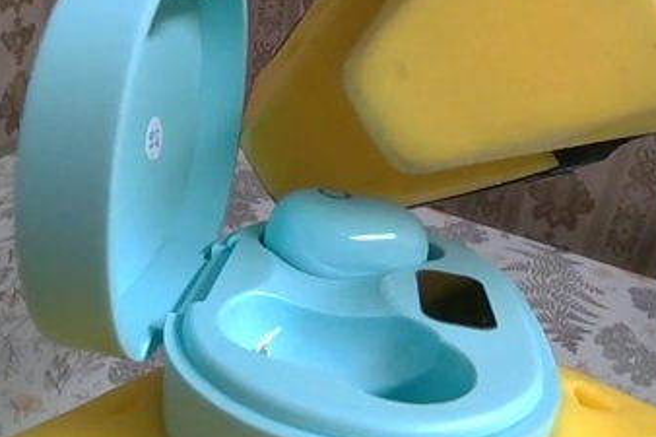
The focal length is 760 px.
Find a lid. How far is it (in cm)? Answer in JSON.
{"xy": [96, 204], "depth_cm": 5.9}
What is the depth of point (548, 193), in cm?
79.2
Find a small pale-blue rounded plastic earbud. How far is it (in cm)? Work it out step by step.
Pixel: (328, 234)
Endpoints: (264, 234), (426, 234)
Apparent span = 426 - 264 = 162 px
True span ≈ 2.0 cm
Distance from the camera = focal length × true span / apparent span = 760 × 2.0 / 162 = 9.4 cm
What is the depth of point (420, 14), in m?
0.08
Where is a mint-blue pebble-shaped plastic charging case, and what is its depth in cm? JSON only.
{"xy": [437, 383], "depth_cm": 7.1}
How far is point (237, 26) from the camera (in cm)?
10.0
